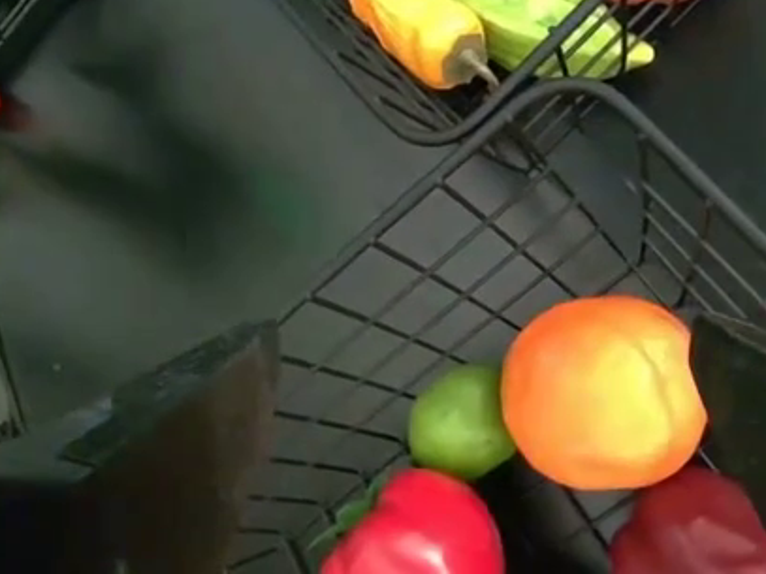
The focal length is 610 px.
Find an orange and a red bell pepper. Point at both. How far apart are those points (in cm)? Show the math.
Orange: at (605, 414), depth ≈ 20.6 cm
Red bell pepper: at (693, 533), depth ≈ 19.8 cm
Gap in the image plane ≈ 4.6 cm
Depth gap = 20.6 - 19.8 = 0.8 cm
Distance = √(gap in the image plane² + depth gap²) = √(4.6² + 0.8²) = 4.7 cm
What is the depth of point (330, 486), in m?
0.323
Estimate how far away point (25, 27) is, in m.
0.542
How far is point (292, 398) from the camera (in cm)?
34.5
